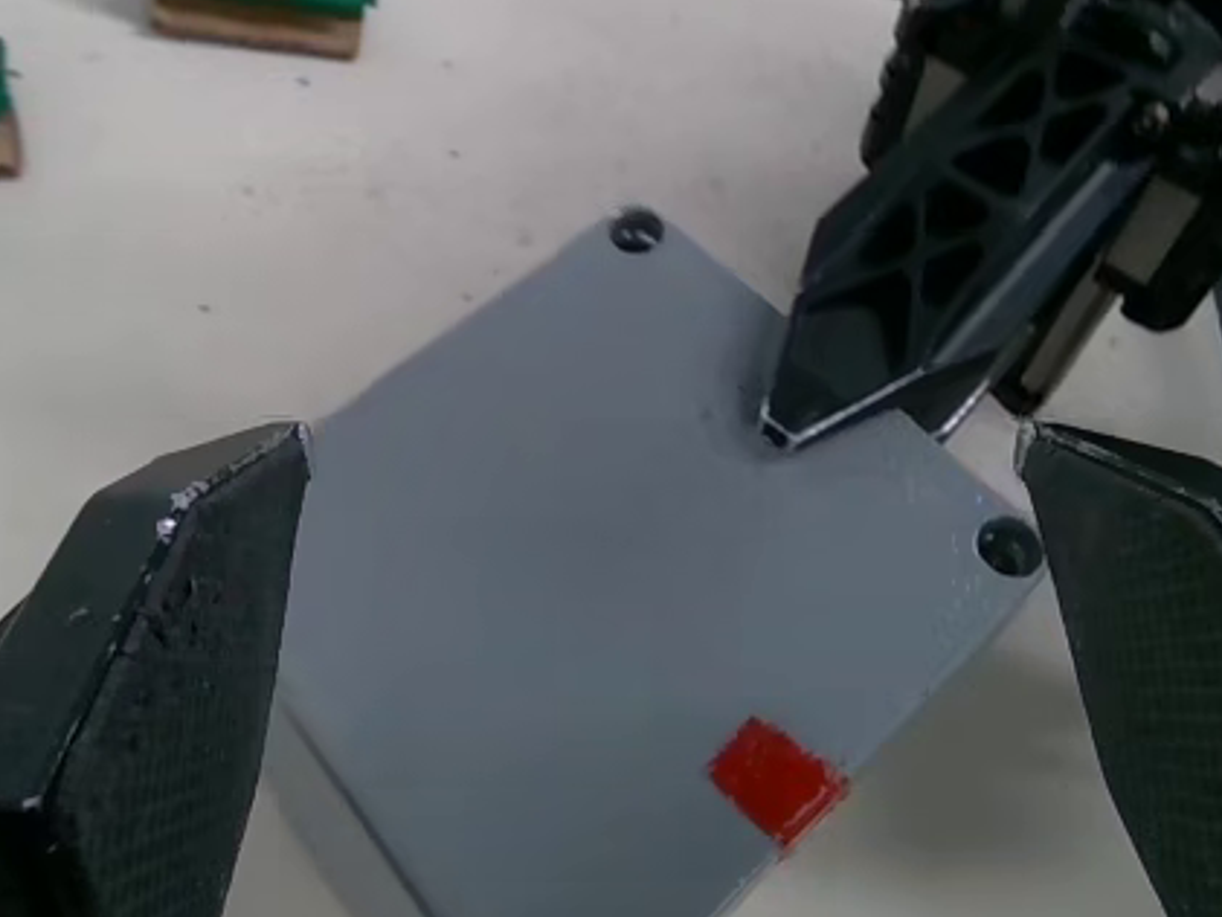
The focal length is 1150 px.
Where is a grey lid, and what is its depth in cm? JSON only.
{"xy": [616, 602], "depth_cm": 12.6}
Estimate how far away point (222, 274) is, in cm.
21.0
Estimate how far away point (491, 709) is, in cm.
12.0
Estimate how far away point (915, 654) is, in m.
0.124
